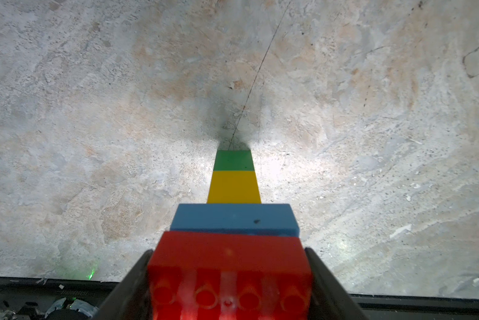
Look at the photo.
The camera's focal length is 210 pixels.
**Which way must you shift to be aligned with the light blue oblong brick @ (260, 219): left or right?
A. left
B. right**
B. right

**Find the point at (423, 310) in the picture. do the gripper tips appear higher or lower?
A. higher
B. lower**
A. higher

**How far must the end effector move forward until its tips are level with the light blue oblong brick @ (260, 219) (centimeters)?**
1.3 centimeters

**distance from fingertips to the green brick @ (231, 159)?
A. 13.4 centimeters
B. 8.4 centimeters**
B. 8.4 centimeters

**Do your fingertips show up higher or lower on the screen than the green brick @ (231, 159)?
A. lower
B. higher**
A. lower

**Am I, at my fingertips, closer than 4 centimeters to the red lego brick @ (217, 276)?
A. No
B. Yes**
B. Yes

